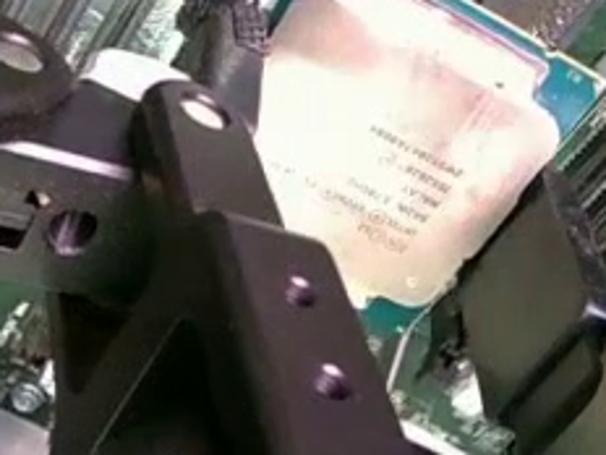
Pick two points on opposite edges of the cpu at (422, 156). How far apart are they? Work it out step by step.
Actual span: about 4.4 cm
Edges: (266, 52), (508, 213)
Span in the image = sqrt((508 - 266)^2 + (213 - 52)^2) = 291 px
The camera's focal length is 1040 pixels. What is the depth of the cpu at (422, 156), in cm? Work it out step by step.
Depth = focal length * actual span / span in the image = 1040 * 4.4 / 291 = 15.7 cm
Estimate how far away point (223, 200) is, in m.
0.100
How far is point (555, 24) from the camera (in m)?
0.194
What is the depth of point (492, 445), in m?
0.258
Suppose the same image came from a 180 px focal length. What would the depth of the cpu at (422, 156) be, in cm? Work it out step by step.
Depth = focal length * actual span / span in the image = 180 * 4.4 / 291 = 2.7 cm
